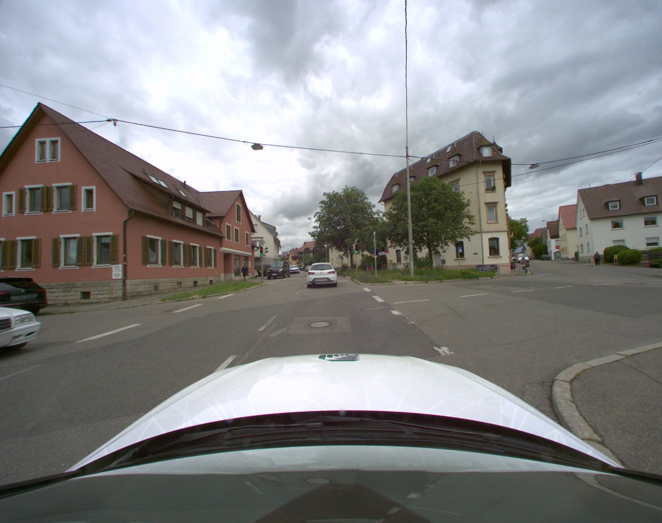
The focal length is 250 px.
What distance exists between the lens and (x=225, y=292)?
1339 centimetres

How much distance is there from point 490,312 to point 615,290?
26.3 feet

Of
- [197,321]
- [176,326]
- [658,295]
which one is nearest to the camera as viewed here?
[176,326]

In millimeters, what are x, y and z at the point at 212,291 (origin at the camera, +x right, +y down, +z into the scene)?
(-6532, 1658, 13110)

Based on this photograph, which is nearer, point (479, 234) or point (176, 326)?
point (176, 326)

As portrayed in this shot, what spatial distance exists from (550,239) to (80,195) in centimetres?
10386

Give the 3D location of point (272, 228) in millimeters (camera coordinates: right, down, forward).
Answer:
(-11534, -5725, 45393)

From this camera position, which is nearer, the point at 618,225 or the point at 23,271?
the point at 23,271

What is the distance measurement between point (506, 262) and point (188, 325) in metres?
28.7

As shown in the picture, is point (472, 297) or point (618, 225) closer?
point (472, 297)

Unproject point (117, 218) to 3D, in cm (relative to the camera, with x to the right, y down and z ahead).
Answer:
(-1121, -210, 1274)

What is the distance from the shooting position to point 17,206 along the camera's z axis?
1336cm

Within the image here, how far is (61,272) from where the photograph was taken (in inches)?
509

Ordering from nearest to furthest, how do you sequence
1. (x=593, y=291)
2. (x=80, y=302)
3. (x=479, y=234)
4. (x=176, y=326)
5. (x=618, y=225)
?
(x=176, y=326), (x=593, y=291), (x=80, y=302), (x=479, y=234), (x=618, y=225)

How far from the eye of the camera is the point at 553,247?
240ft

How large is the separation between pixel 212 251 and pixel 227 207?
4725 mm

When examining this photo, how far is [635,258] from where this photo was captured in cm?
2713

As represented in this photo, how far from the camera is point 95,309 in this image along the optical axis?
35.8 feet

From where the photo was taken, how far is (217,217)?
2236cm

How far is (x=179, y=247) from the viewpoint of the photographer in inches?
669

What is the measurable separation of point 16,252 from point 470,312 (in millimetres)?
21650

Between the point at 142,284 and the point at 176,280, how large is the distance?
2930 millimetres

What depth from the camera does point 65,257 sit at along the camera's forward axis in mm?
13095
